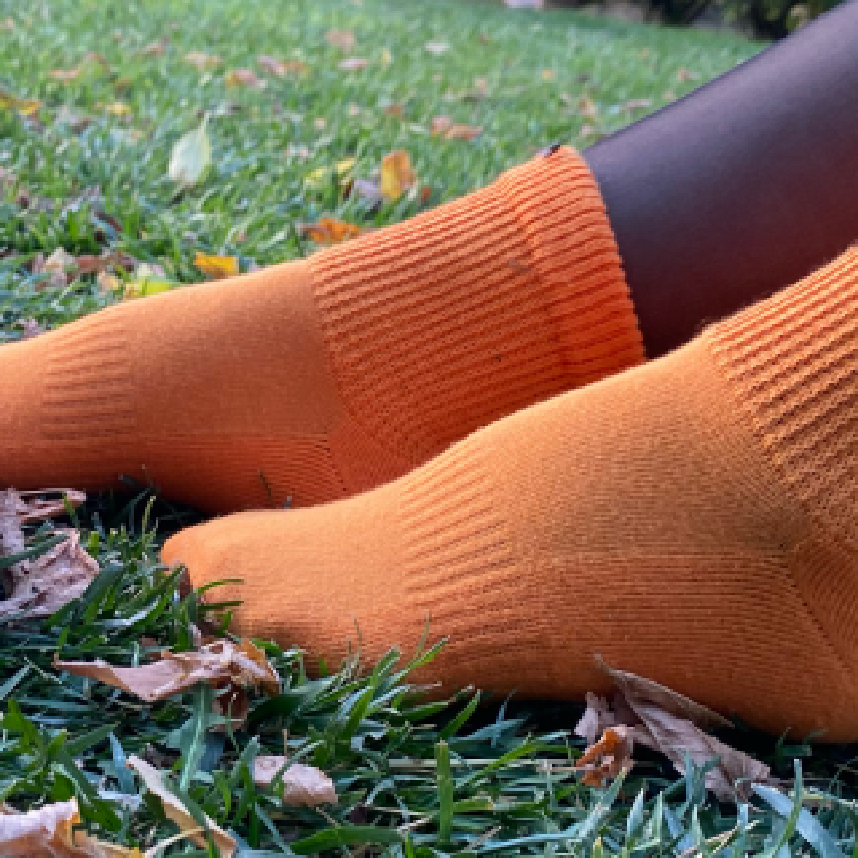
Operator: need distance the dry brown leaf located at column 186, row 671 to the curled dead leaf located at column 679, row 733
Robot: 14 cm
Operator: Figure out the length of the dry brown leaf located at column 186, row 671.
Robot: 6 cm
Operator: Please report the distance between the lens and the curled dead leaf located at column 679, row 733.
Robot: 57 cm
